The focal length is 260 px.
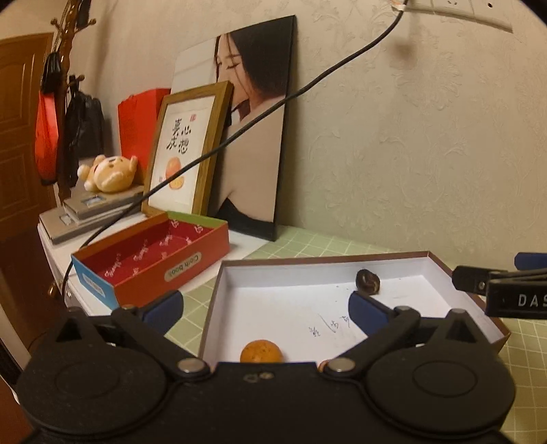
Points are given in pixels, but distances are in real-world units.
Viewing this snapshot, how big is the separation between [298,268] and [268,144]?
0.258m

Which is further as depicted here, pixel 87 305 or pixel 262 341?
pixel 87 305

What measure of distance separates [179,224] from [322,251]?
0.297 m

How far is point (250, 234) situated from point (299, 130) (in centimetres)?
24.5

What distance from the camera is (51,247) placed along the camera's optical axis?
18.85 inches

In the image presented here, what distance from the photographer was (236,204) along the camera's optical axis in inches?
21.47

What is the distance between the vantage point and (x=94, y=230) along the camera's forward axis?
1.866ft

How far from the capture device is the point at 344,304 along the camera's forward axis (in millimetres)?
320

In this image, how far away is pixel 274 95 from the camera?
1.489 ft

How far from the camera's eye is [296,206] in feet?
1.885

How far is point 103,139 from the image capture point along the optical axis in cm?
93.0

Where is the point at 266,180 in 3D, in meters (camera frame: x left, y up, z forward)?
(0.004, 0.102, 0.493)

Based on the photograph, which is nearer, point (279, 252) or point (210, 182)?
point (279, 252)

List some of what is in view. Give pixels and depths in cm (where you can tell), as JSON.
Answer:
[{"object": "orange fruit", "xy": [261, 351], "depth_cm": 21.3}, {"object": "plush bear", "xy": [109, 172], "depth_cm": 64.9}, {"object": "large portrait", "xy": [253, 126]}, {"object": "open red box", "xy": [154, 259]}, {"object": "shallow white box", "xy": [219, 290], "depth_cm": 31.0}, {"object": "dark brown fruit", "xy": [367, 281], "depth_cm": 32.9}]

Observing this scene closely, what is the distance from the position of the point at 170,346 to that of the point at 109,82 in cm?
130.0

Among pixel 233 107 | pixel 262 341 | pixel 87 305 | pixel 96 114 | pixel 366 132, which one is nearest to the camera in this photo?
pixel 262 341

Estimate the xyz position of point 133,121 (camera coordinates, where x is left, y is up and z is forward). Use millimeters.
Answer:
(429, 353, 672)

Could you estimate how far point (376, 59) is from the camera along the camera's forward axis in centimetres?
36.5
